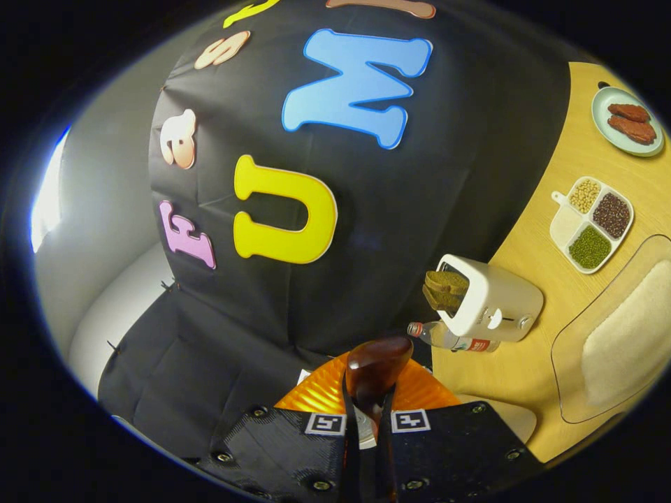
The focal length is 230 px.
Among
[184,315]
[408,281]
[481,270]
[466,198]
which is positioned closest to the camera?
[481,270]

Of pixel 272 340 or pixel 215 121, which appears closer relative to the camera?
pixel 215 121

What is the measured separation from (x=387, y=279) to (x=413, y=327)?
9.60 inches

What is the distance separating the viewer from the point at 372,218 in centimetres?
52.5

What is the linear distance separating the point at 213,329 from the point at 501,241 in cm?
107.0

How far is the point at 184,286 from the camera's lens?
2.587 feet

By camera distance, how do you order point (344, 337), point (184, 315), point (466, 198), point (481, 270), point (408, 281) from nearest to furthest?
point (481, 270) → point (466, 198) → point (408, 281) → point (344, 337) → point (184, 315)

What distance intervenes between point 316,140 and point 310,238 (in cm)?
28.5

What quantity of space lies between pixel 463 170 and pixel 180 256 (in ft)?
3.363

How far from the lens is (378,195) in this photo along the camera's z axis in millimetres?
491

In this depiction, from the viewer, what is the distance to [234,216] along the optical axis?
2.072ft

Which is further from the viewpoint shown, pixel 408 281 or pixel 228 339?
pixel 228 339

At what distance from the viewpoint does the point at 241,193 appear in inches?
22.75

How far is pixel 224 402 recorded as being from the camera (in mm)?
726

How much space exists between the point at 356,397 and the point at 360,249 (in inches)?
19.93

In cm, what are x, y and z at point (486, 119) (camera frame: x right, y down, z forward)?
(30.5, -32.6, 31.2)

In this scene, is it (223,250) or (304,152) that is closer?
(304,152)

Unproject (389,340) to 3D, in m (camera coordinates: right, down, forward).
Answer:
(0.023, 0.044, 0.088)

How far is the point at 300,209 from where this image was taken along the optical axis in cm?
56.9

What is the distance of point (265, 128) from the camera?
1.531 ft

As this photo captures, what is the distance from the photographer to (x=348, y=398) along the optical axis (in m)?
0.079

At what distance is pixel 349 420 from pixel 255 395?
1061 mm

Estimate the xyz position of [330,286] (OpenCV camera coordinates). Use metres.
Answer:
(-0.015, 0.116, 0.659)
